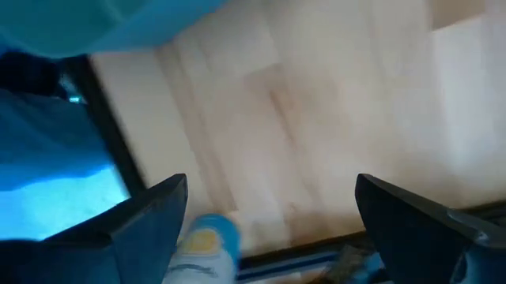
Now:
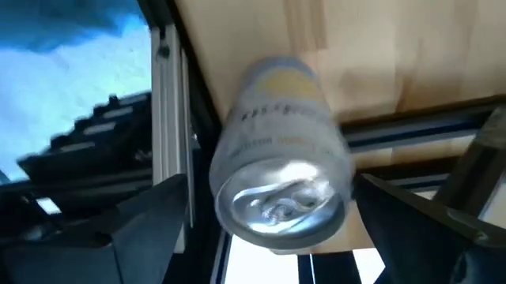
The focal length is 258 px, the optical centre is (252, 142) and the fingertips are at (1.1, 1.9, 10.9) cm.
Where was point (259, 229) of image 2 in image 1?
out of view
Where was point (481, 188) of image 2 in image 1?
out of view
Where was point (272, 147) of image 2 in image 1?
out of view
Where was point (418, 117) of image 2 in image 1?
[303, 250]
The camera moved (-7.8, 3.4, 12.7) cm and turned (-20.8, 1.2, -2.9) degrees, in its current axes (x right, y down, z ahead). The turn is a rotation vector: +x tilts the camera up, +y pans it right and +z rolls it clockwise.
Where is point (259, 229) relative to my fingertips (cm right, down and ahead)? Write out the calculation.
Match in image 1: out of view, so can't triangulate
Estimated depth ~ 11.6 cm
Right of the camera = (x - centre x) * depth / focal length = (259 - 252) * 11.6 / 258 = 0.3 cm
Down from the camera = (y - centre y) * depth / focal length = (229 - 142) * 11.6 / 258 = 3.9 cm
Offset = (right, down, depth) - fingertips = (0.3, 3.9, 11.6) - (1.1, 1.9, 10.9) = (-0.8, 2.0, 0.7) cm
Between the fingers? no
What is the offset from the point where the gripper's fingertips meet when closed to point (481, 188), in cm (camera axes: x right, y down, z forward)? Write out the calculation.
Match in image 1: out of view, so can't triangulate
Estimated depth ~ 13.6 cm
Right of the camera ~ 12.3 cm
Down from the camera ~ 2.5 cm
Offset = (right, down, depth) - fingertips = (12.3, 2.5, 13.6) - (1.1, 1.9, 10.9) = (11.2, 0.6, 2.7) cm
Between the fingers? no
